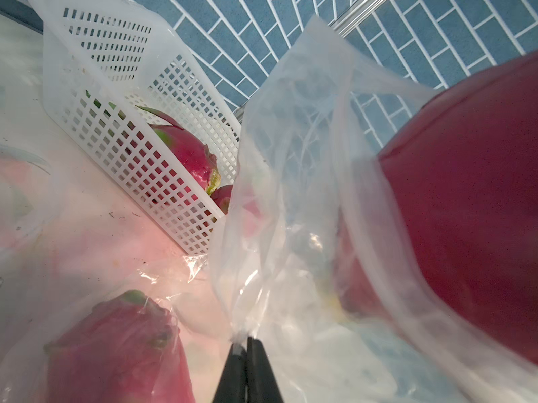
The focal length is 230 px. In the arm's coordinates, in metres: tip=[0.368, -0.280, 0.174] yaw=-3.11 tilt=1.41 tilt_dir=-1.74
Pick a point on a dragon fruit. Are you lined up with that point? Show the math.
Dragon fruit: pixel (191, 151)
Where the gripper would land, going straight down: below the picture
Error right in the picture ≈ -0.025 m
Error up in the picture ≈ 0.201 m
Picture right, in the arm's axes = (cos(yaw), sin(yaw)) = (cos(-3.11), sin(-3.11)) = (-1.000, -0.032)
Picture up, in the arm's axes = (-sin(yaw), cos(yaw)) = (0.032, -1.000)
Move = error right × picture right + error up × picture up = -0.025 × (-1.000, -0.032) + 0.201 × (0.032, -1.000) = (0.031, -0.200) m
Goal = tip + move = (0.368, -0.280) + (0.031, -0.200) = (0.399, -0.480) m
Distance to move = √(0.031² + (-0.200)²) = 0.202 m
Lined up (within 0.02 m)? 0.202 ≥ 0.02, so no
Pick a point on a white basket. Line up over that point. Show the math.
White basket: pixel (117, 57)
Where the gripper would land, going straight down: below the picture
Error right in the picture ≈ -0.148 m
Error up in the picture ≈ 0.328 m
Picture right, in the arm's axes = (cos(yaw), sin(yaw)) = (cos(-3.11), sin(-3.11)) = (-1.000, -0.032)
Picture up, in the arm's axes = (-sin(yaw), cos(yaw)) = (0.032, -1.000)
Move = error right × picture right + error up × picture up = -0.148 × (-1.000, -0.032) + 0.328 × (0.032, -1.000) = (0.158, -0.323) m
Goal = tip + move = (0.368, -0.280) + (0.158, -0.323) = (0.526, -0.603) m
Distance to move = √(0.158² + (-0.323)²) = 0.360 m
Lined up before the move (within 0.02 m)? 0.360 ≥ 0.02, so no
